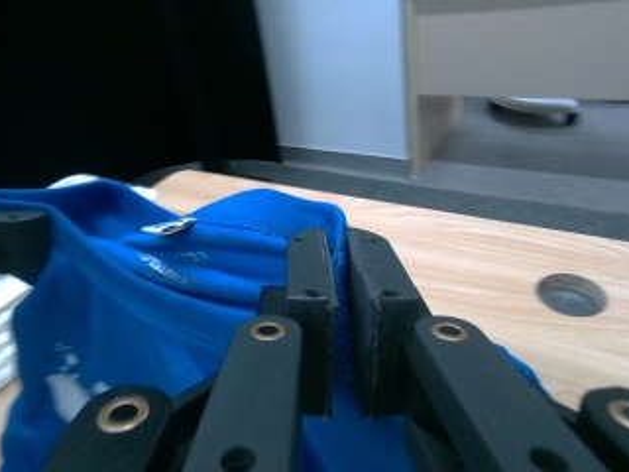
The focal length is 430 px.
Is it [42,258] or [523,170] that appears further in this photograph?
[523,170]

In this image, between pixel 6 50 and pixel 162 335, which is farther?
pixel 6 50

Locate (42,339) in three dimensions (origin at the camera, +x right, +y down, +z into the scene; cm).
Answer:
(-9.9, 3.8, 15.1)

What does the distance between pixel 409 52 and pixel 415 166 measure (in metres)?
0.40

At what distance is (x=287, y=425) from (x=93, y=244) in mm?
124

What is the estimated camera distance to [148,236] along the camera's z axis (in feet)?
0.54

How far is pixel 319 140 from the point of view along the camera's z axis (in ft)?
5.67

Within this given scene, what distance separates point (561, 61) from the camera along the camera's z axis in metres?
1.17

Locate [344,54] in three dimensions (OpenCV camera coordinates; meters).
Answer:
(0.102, -0.614, 1.445)

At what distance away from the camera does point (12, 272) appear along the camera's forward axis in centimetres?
14.4

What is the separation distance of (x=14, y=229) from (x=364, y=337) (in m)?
0.12

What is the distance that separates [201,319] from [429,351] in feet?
0.27

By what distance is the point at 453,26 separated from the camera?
1259 mm

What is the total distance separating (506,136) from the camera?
5.384 feet

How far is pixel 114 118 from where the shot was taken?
4.345 feet

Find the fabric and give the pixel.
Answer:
(339,266)

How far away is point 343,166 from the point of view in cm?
170.2

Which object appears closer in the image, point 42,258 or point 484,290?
point 42,258
